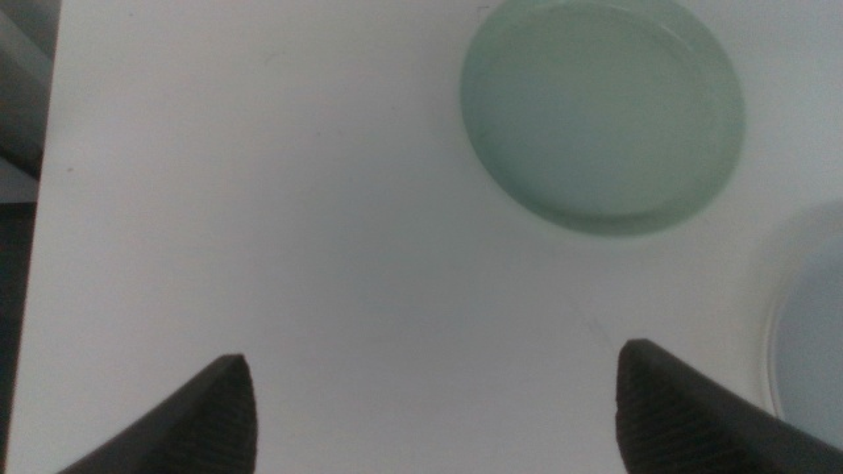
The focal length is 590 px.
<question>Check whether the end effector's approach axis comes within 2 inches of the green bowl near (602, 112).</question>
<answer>No</answer>
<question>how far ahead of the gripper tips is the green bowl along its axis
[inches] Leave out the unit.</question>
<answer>12.0</answer>
